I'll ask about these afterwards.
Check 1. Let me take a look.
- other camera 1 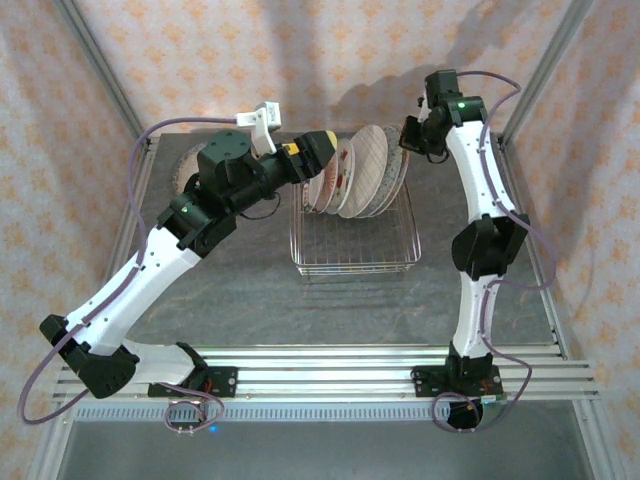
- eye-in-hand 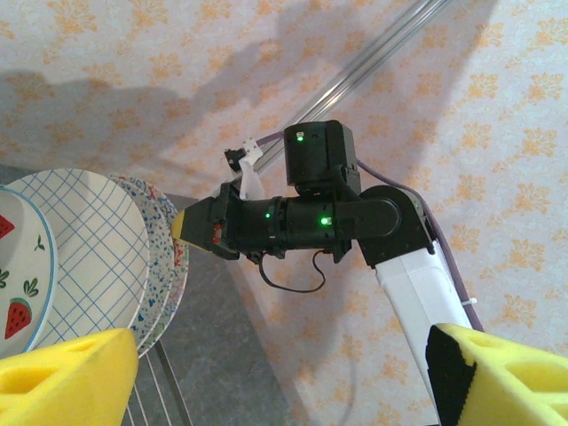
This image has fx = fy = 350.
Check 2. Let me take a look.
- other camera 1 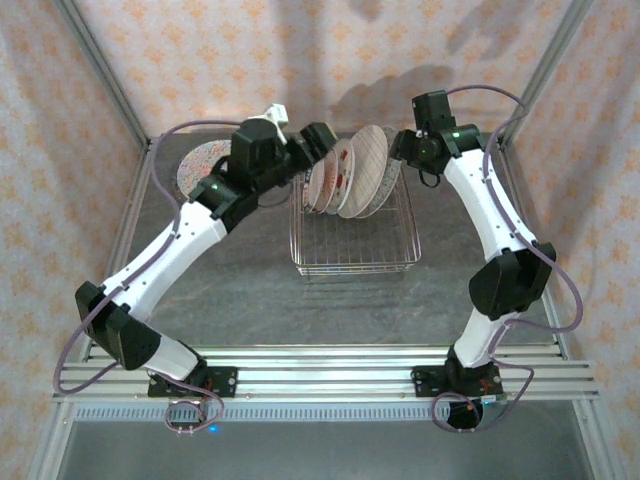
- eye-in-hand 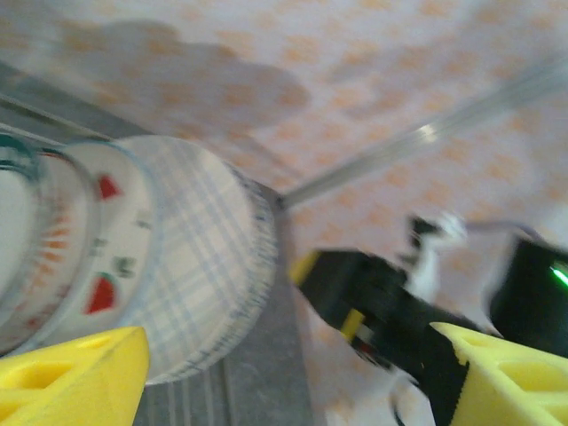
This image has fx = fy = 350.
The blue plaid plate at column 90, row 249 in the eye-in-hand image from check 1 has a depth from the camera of 38.3cm.
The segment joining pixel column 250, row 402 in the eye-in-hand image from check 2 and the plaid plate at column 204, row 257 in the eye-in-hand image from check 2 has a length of 35.1cm.
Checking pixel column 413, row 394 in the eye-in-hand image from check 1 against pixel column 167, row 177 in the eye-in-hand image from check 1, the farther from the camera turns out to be pixel column 167, row 177 in the eye-in-hand image from check 1.
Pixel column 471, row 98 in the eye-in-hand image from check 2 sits 65.9cm from the camera.
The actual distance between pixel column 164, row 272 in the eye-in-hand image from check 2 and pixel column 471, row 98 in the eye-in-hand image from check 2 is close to 63.9cm.
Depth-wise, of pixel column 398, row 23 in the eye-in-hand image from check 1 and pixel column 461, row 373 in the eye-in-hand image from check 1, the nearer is pixel column 461, row 373 in the eye-in-hand image from check 1.
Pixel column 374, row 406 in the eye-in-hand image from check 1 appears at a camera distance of 68.8cm.
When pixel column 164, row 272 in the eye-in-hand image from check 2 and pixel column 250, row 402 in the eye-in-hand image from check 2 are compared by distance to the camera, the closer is pixel column 164, row 272 in the eye-in-hand image from check 2.
